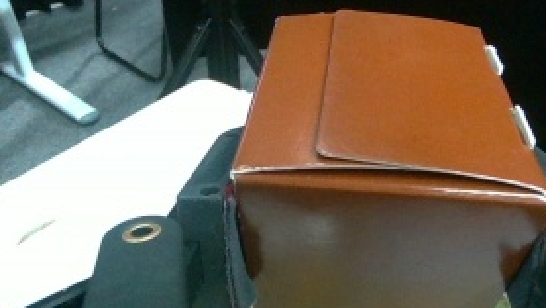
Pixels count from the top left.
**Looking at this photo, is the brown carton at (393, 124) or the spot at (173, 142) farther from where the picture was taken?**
spot at (173, 142)

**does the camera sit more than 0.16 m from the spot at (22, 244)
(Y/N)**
Y

